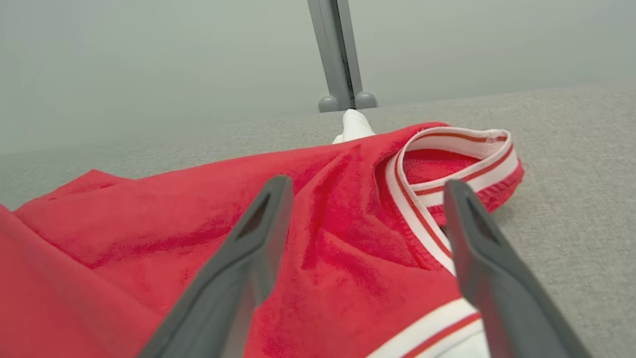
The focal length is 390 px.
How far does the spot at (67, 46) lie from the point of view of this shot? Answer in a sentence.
It's about 76.0 cm away.
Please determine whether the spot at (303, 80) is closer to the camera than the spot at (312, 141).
No
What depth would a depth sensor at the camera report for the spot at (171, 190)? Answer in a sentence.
I'd say 27.8 cm.
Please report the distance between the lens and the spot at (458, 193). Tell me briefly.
Close to 9.7 cm.
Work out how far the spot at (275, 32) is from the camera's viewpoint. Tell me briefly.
Around 66.8 cm.
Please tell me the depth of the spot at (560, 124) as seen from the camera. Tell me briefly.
31.1 cm or so.
